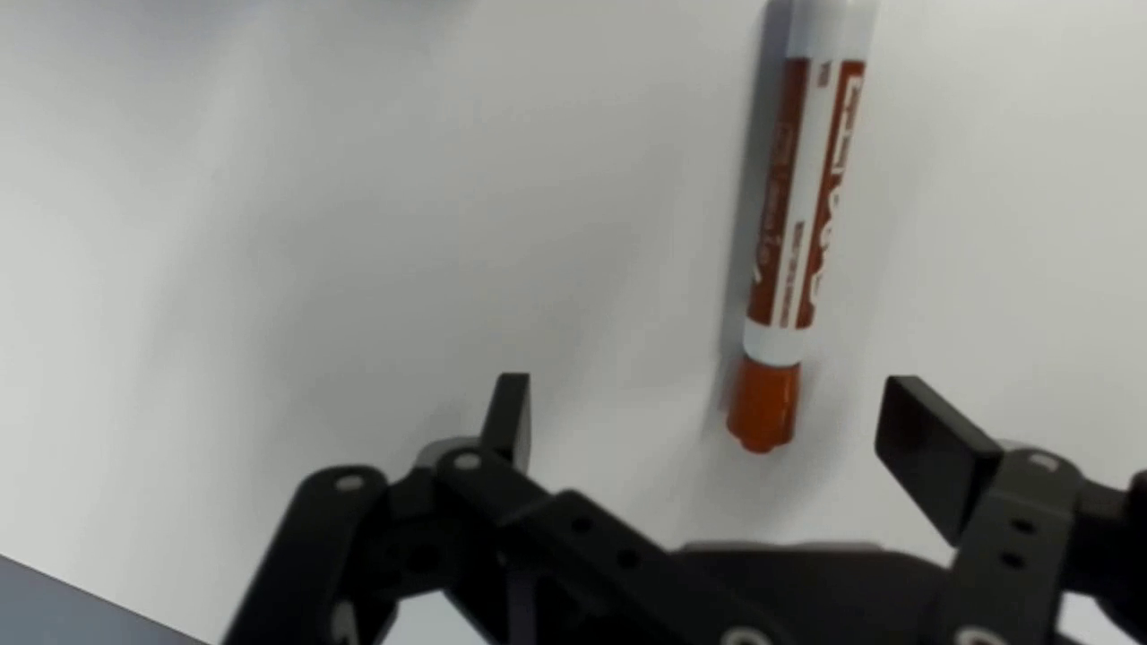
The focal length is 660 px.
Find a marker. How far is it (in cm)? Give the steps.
Location: (800, 198)
Opposite edges: (760, 218), (830, 229)
Size in pixels = √((830 − 760)² + (229 − 218)²) = 71 px
Real size ≈ 1.7 cm
Depth = focal length × real size ÷ size in pixels = 660 × 1.7 ÷ 71 = 15.8 cm
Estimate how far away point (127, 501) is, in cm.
21.9
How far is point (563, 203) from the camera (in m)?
0.174
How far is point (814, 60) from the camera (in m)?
0.151
